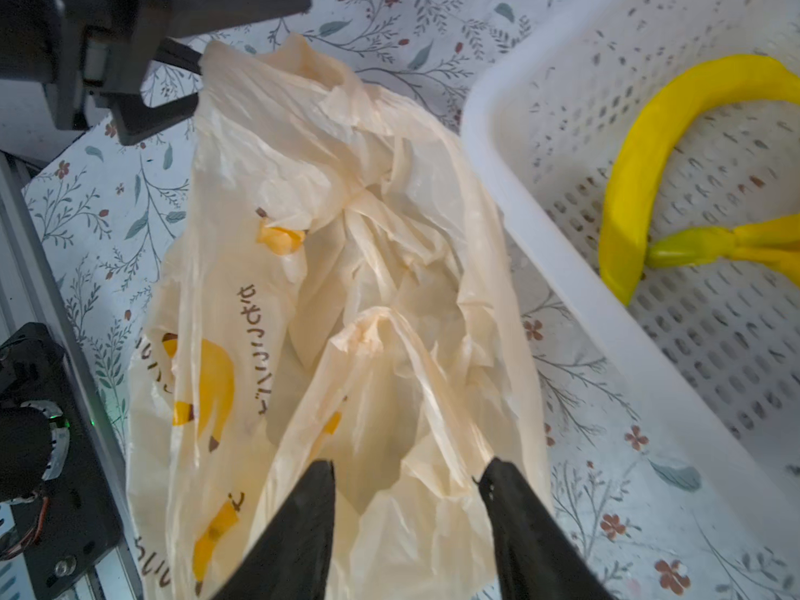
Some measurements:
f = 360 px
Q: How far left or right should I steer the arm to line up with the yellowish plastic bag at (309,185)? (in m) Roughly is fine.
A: 0.06 m to the left
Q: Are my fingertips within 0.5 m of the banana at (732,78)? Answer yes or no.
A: Yes
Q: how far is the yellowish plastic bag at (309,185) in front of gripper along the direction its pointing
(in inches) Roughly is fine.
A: 6 in
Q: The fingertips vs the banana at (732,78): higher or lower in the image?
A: Lower
